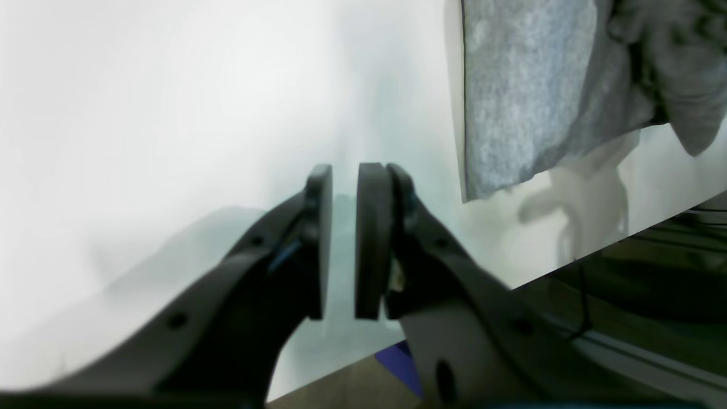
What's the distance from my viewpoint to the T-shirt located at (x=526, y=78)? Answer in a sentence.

It's roughly 0.223 m from the lens.

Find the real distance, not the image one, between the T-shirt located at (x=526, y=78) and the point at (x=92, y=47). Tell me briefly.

Best guess: 0.225 m.

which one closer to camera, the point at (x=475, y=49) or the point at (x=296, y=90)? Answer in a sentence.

The point at (x=296, y=90) is nearer the lens.

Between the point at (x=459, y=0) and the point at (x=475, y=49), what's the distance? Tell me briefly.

Around 0.033 m.

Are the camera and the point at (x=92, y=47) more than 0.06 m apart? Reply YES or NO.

YES

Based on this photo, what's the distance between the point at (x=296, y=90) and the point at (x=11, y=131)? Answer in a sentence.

That's roughly 0.117 m.

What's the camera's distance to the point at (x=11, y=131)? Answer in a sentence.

It's roughly 0.137 m from the lens.

